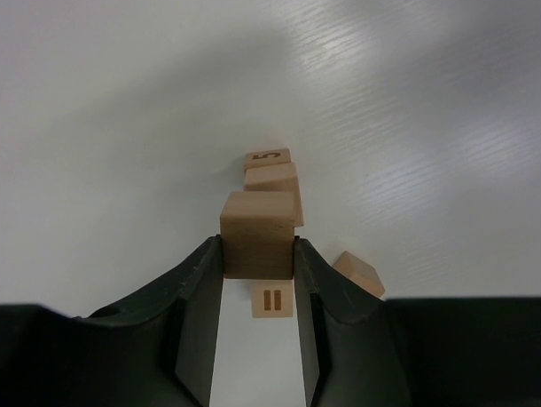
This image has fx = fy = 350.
(1) For this image, determine the depth of the spot at pixel <90, 211>. Give it in cm.
Solution: Approximately 25.6 cm
(2) the spot at pixel <110, 112> or the spot at pixel <332, 245> nearer to camera
Solution: The spot at pixel <110, 112>
(3) the camera and the spot at pixel <21, 214> more than 50 cm apart?
Solution: No
(4) Estimate, in the real 3D scene, the distance from the spot at pixel <110, 112> to the spot at pixel <90, 211>. Give it in cm.
Solution: Approximately 7.7 cm
(5) Estimate the distance that separates the spot at pixel <494, 206> and the spot at pixel <21, 214>. Give it in cm.
Solution: Approximately 34.8 cm
(6) Measure the straight-line distance from the spot at pixel <49, 180> to the spot at pixel <332, 245>. Give it in cm.
Solution: Approximately 21.1 cm
(7) The spot at pixel <237, 168> is how far from the camera (cm)?
Solution: Approximately 24.1 cm
(8) What distance is the spot at pixel <49, 180> from the camera at (cm)?
Solution: Approximately 24.7 cm
